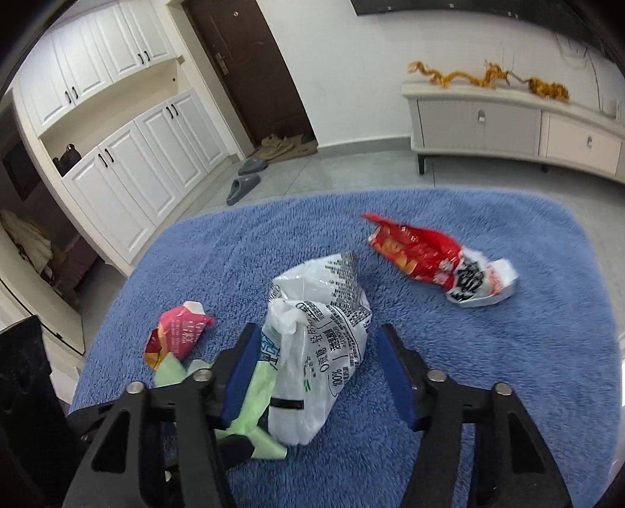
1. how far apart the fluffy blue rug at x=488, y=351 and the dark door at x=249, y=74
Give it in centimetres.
233.7 centimetres
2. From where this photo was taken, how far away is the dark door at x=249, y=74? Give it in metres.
1.535 metres
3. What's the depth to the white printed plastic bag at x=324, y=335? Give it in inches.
4.3 inches
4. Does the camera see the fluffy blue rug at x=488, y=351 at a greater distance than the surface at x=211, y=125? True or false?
false
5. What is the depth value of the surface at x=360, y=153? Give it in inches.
52.6 inches
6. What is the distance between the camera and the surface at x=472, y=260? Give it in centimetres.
11.5 centimetres
